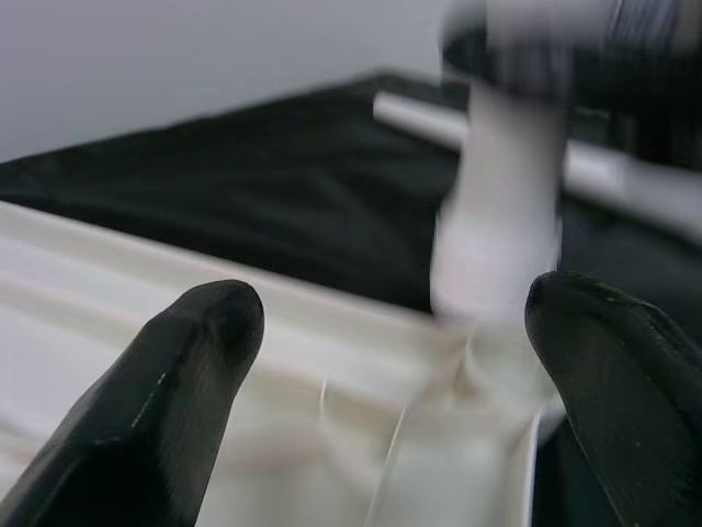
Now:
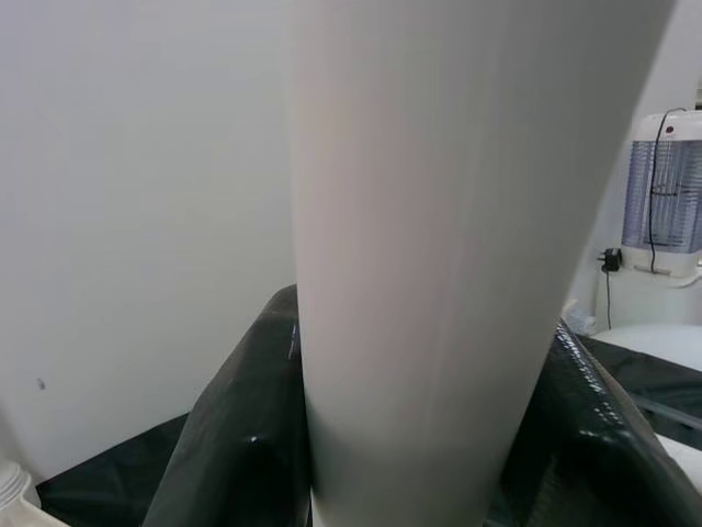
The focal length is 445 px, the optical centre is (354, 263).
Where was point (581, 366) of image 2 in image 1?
on the gripper
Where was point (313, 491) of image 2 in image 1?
moved
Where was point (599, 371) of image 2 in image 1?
on the gripper
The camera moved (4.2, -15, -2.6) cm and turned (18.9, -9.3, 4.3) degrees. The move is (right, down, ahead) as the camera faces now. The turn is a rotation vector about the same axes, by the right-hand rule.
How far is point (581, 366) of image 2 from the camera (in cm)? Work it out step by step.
Same point in image 1: it moves with the camera, so can't triangulate
Estimated depth: about 6.2 cm
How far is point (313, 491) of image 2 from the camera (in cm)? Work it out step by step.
Same point in image 1: it moved, so can't triangulate
Estimated depth: about 6.7 cm
